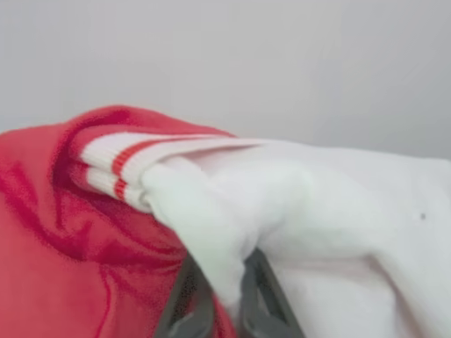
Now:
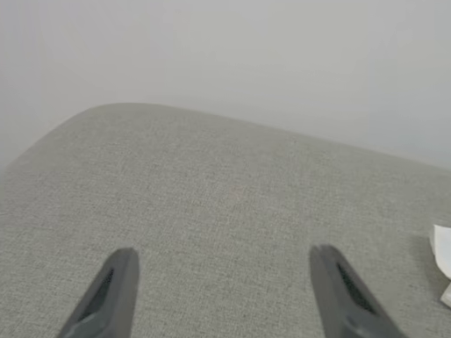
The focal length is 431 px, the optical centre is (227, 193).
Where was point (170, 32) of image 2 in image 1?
[304, 89]
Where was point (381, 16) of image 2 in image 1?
out of view
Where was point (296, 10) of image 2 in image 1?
out of view
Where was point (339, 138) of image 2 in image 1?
out of view
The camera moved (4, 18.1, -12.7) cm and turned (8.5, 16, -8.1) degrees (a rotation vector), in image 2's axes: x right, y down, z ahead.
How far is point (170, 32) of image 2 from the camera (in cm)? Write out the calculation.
Same point in image 1: (304, 89)
Lens distortion: small
With the camera's turn undone = (304, 89) rotated by (-8.5, -16, 8.1) degrees = (191, 159)
Parallax in y = 159 − 32 = 127 px
Pixels from centre = 159 − 193 = -34 px
Depth = (focal length × move down − pixels from centre × move ahead) ÷ parallax = (431 × 18.1 − (-34) × (-12.7)) ÷ 127 = (7801.1 − 431.8) ÷ 127 = 7369.3 ÷ 127 = 58.0 cm
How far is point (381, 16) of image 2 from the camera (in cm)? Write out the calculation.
Same point in image 1: out of view, so can't triangulate
Depth ≈ 51.8 cm
